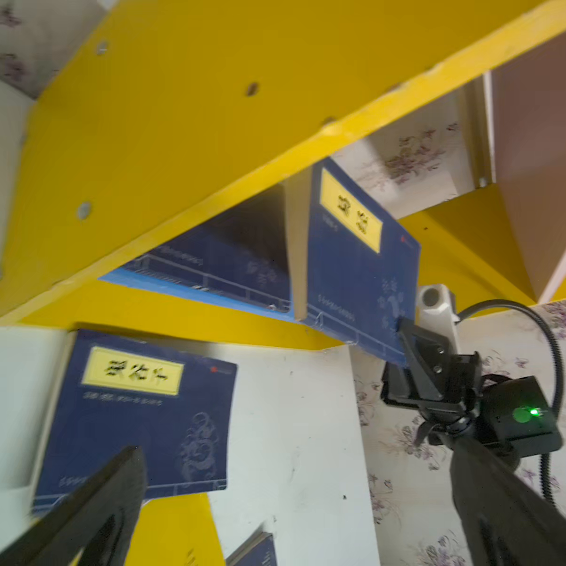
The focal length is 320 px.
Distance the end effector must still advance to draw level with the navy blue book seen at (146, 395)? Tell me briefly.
17.4 cm forward.
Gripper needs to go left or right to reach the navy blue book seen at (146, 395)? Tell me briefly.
left
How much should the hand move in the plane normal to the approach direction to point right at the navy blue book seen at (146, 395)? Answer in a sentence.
Move 15.2 cm left and 15.1 cm down.
